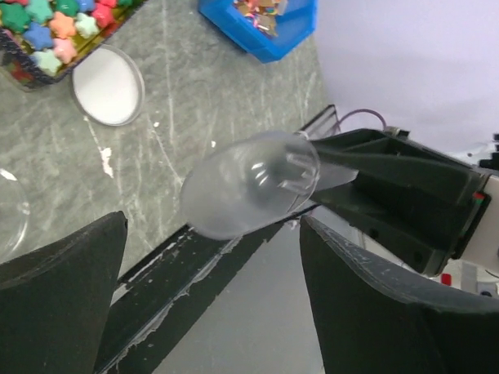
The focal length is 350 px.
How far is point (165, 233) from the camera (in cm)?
44.3
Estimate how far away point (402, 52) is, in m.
0.717
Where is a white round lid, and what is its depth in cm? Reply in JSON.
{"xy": [108, 79], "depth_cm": 37.8}
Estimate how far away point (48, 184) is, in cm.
33.2
